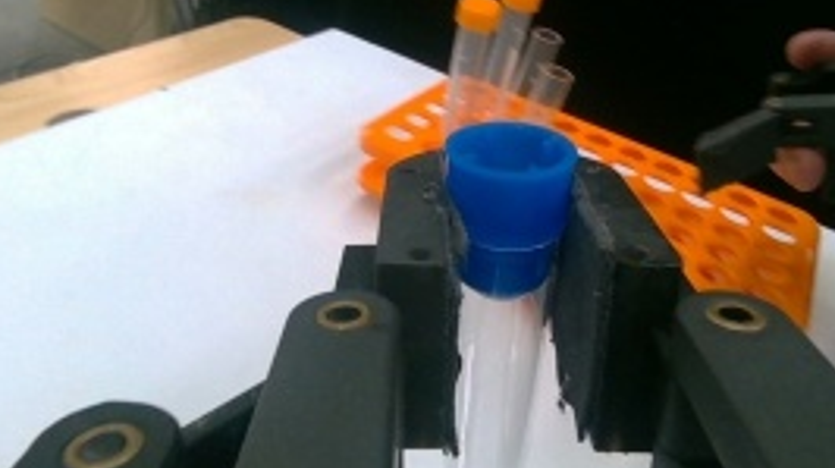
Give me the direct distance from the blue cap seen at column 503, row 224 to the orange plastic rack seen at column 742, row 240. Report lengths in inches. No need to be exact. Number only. 12
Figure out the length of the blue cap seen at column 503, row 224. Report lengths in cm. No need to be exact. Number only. 3
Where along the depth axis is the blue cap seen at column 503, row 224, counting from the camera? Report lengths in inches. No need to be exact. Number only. 4
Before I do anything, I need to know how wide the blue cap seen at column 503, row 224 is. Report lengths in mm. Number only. 16
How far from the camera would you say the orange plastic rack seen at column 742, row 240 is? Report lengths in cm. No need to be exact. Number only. 36
